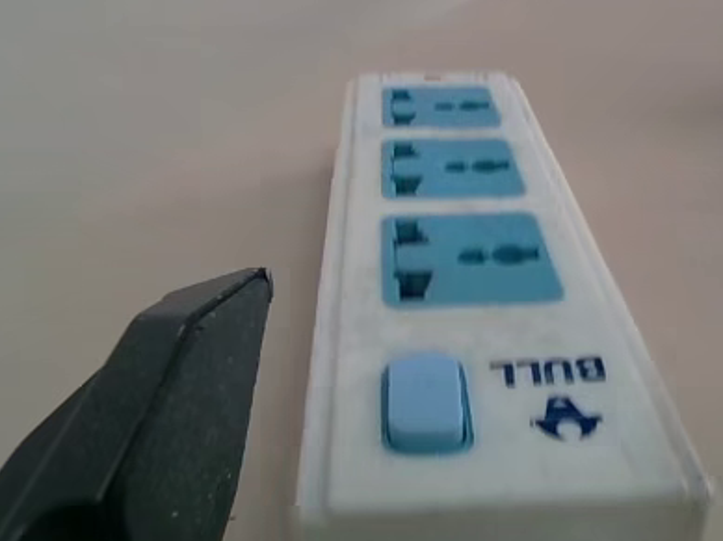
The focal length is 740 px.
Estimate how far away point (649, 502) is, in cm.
10.1
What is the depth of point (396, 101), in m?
0.24
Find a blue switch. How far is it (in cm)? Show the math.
Pixel: (424, 385)
Opposite edges: (383, 403), (467, 403)
Apparent span = 467 - 383 = 84 px
True span ≈ 1.2 cm
Distance = focal length * true span / apparent span = 740 * 1.2 / 84 = 10.6 cm
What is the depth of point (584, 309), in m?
0.14
